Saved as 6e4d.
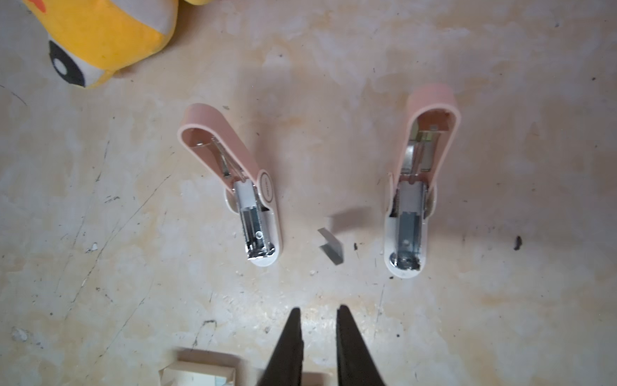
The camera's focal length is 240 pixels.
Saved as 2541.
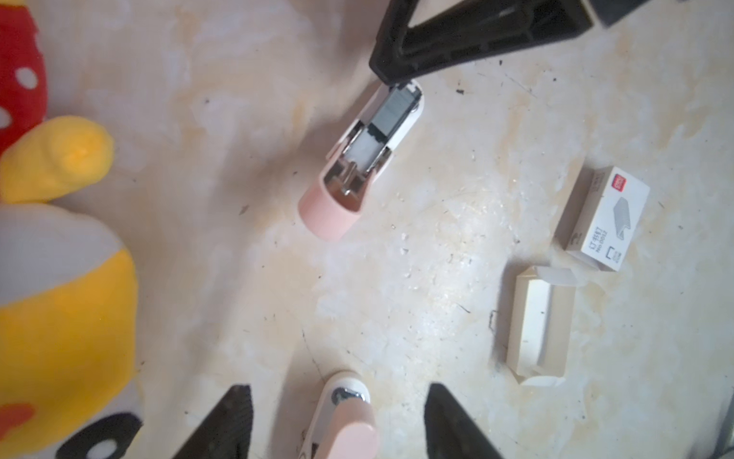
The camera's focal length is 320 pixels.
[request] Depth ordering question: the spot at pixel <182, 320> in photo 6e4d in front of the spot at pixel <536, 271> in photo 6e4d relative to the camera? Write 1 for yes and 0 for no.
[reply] 0
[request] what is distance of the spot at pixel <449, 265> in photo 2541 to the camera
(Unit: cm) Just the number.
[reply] 20.6
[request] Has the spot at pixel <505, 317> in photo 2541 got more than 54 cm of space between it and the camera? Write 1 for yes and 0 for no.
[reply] 0
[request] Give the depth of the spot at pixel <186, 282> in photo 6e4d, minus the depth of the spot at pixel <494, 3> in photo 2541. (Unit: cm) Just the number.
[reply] 6.5
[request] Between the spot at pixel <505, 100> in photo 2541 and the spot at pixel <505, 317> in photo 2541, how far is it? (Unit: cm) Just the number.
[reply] 12.7
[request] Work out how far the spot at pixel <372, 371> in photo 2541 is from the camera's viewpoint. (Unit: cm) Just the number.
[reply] 19.8
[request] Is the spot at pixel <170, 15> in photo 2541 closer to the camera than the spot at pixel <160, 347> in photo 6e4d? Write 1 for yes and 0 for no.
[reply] 1
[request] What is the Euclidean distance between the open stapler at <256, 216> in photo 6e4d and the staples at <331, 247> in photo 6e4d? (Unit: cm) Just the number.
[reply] 5.9
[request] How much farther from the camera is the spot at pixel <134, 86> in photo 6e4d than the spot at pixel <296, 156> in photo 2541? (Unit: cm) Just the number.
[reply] 3.0
